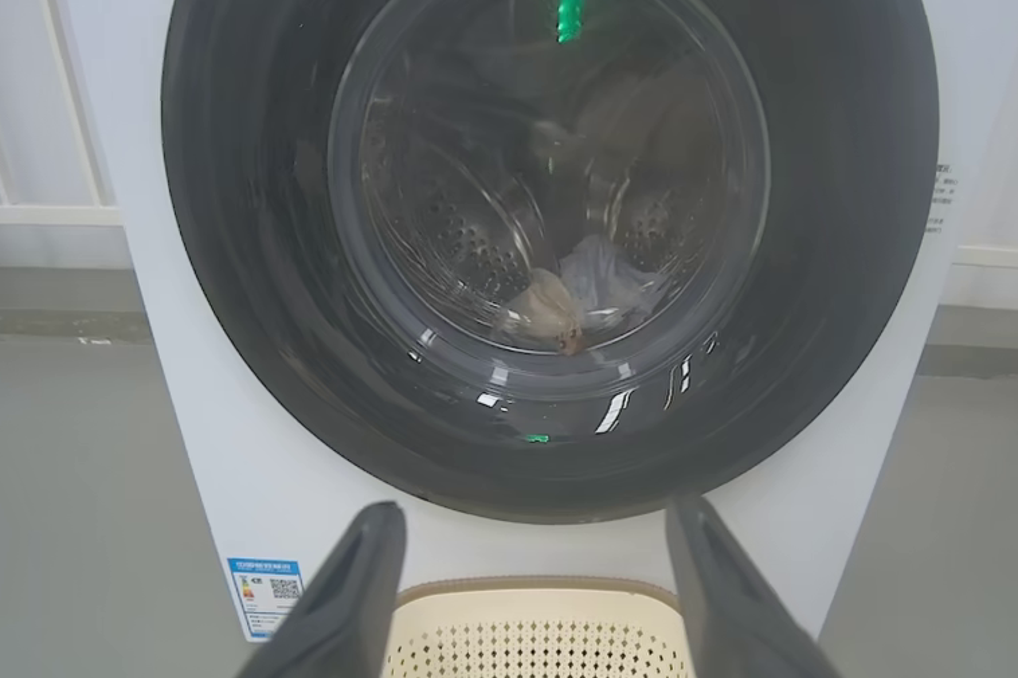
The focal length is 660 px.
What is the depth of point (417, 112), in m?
0.445
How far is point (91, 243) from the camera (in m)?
1.260
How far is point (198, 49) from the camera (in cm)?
36.4
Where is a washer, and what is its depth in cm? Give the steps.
Pixel: (682, 121)
Opposite edges: (140, 284), (940, 284)
Span in the image = 940 − 140 = 800 px
Real span ≈ 57.1 cm
Depth = focal length × real span ÷ span in the image = 660 × 57.1 ÷ 800 = 47.1 cm
